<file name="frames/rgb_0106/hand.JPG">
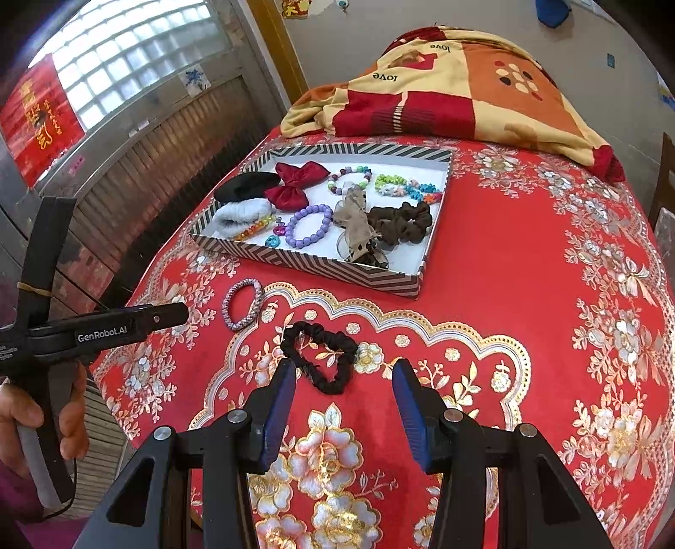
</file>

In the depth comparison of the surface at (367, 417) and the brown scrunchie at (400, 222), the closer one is the surface at (367, 417).
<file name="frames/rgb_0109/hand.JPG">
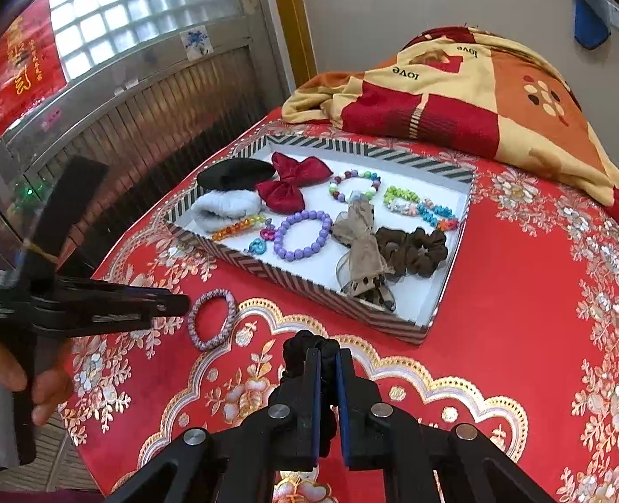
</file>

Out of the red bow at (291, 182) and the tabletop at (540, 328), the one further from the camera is the red bow.
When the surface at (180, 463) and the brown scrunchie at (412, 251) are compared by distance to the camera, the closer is the surface at (180, 463).
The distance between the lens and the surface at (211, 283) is 28 centimetres.
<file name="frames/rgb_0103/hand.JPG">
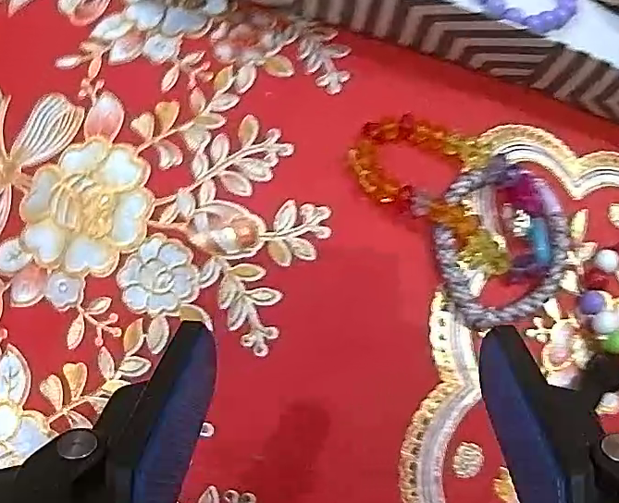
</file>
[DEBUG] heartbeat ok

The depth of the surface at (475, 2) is 23 centimetres.
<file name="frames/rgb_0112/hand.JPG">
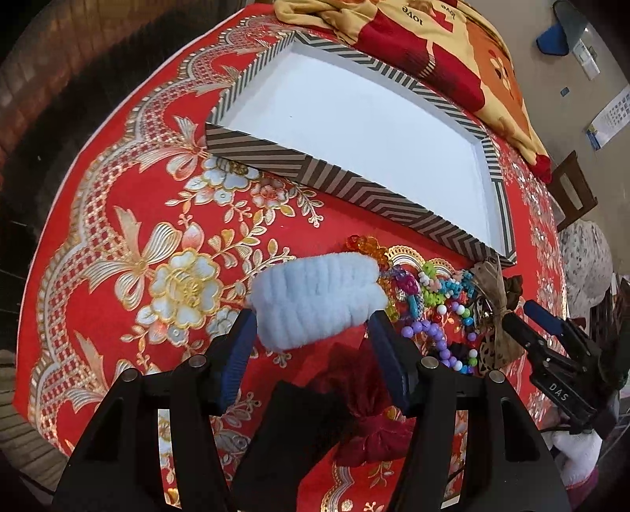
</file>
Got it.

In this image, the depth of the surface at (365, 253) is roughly 18 centimetres.
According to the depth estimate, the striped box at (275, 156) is 16 centimetres from the camera.
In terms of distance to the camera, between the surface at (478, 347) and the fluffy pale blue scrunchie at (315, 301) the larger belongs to the surface at (478, 347).
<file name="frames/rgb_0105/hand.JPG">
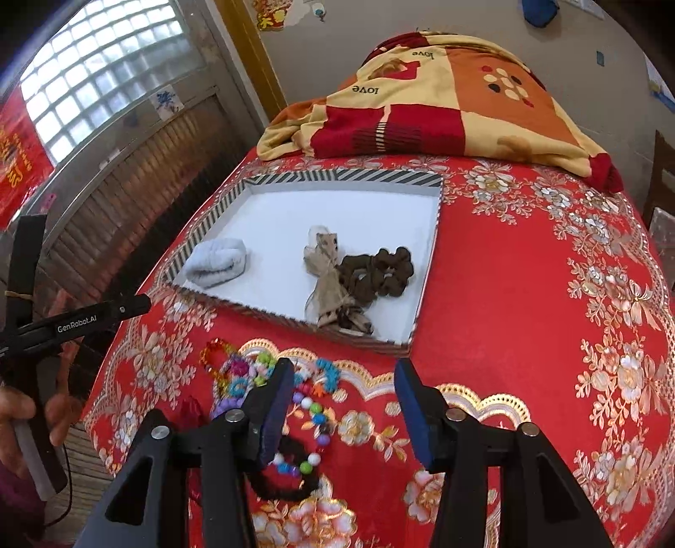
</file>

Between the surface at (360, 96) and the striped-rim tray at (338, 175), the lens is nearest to the striped-rim tray at (338, 175).
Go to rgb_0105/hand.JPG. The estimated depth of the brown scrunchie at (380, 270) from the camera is 24 centimetres.
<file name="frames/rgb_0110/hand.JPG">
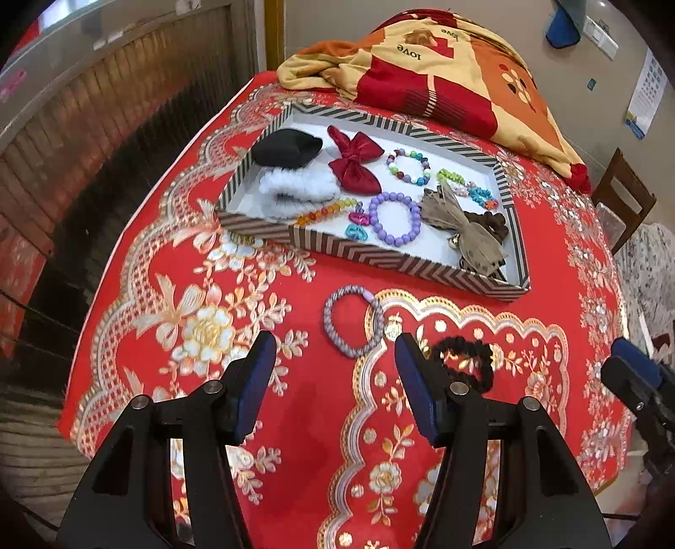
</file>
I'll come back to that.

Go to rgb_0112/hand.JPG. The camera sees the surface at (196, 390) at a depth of 6 centimetres.
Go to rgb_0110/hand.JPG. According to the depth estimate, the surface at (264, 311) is 22 centimetres from the camera.
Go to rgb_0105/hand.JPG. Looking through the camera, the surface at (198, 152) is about 54 centimetres away.
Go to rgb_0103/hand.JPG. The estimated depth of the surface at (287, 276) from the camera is 20 centimetres.
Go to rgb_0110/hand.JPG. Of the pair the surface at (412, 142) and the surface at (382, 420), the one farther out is the surface at (412, 142).
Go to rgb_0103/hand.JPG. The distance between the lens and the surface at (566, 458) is 8 centimetres.
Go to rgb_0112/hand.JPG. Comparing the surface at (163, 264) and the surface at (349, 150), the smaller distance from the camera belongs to the surface at (163, 264).
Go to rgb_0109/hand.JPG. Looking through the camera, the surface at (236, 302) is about 25 centimetres away.
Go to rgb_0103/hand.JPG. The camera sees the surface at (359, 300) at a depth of 20 centimetres.
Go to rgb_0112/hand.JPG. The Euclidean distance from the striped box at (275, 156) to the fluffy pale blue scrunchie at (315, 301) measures 10 centimetres.
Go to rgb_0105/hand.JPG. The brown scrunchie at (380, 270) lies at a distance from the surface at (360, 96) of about 41 centimetres.
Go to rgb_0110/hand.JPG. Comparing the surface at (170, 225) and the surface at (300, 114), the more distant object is the surface at (300, 114).
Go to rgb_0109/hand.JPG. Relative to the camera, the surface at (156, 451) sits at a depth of 16 centimetres.
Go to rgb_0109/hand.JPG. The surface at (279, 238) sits 29 centimetres from the camera.
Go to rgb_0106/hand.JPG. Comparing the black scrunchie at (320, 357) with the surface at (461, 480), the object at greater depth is the black scrunchie at (320, 357).
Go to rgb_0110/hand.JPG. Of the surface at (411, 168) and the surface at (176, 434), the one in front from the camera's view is the surface at (176, 434).
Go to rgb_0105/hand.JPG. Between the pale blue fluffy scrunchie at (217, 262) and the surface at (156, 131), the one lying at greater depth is the surface at (156, 131).
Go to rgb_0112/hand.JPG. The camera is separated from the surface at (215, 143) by 16 centimetres.
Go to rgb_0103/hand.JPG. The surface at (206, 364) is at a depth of 12 centimetres.
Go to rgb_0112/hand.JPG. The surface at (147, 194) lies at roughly 15 centimetres from the camera.
